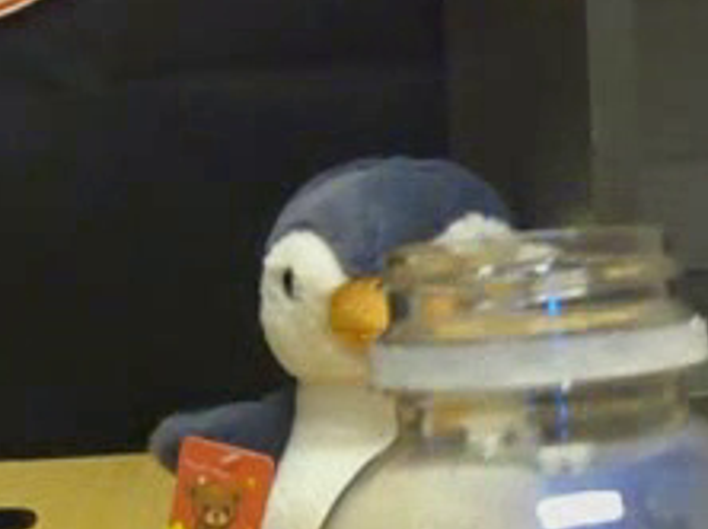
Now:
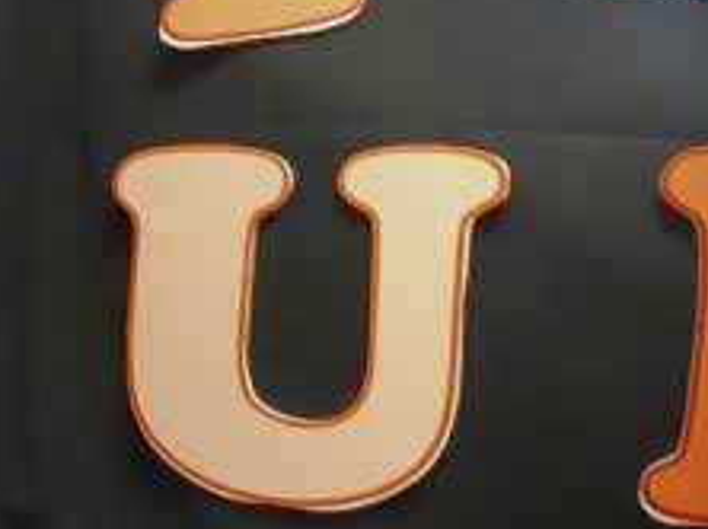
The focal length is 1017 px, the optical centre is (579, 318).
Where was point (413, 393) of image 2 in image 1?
out of view
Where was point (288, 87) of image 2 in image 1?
out of view
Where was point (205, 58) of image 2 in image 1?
out of view
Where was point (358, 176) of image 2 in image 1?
out of view
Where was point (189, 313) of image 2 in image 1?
out of view
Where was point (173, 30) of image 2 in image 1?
out of view
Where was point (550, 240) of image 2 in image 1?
out of view
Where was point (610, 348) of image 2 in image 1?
out of view
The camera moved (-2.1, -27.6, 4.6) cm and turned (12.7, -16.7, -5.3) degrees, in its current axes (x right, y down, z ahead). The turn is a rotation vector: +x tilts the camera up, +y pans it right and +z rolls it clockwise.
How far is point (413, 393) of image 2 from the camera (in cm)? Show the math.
In image 1: out of view, so can't triangulate
Estimated depth: about 74.2 cm
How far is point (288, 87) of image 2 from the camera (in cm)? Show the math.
In image 1: out of view, so can't triangulate
Estimated depth: about 75.3 cm
